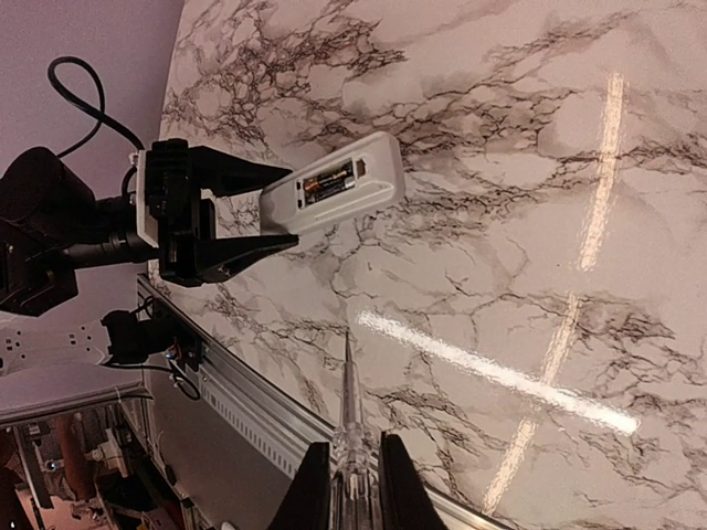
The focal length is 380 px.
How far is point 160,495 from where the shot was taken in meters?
2.085

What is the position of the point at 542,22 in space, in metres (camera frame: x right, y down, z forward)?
(0.150, -0.182, 0.223)

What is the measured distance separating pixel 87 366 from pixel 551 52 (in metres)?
0.973

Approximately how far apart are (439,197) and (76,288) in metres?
0.322

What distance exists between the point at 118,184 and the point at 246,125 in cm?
39.8

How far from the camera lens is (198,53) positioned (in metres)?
0.550

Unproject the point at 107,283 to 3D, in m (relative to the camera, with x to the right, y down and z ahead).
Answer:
(-0.525, 0.047, 0.733)

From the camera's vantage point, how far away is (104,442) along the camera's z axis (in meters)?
1.195

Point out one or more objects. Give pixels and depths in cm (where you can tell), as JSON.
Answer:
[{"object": "stick", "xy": [350, 409]}, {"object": "remote", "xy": [335, 184], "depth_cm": 25.0}]

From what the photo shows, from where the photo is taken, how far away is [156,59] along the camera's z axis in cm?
66.0

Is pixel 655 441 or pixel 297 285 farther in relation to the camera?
pixel 297 285

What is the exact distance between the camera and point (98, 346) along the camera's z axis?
49.5cm

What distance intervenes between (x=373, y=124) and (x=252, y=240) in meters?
0.159

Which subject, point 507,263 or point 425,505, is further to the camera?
point 507,263

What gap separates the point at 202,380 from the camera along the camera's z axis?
23.55 inches

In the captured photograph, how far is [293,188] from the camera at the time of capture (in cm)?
27.4

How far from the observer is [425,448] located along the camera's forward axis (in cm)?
32.2

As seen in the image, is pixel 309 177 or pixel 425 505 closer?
pixel 425 505
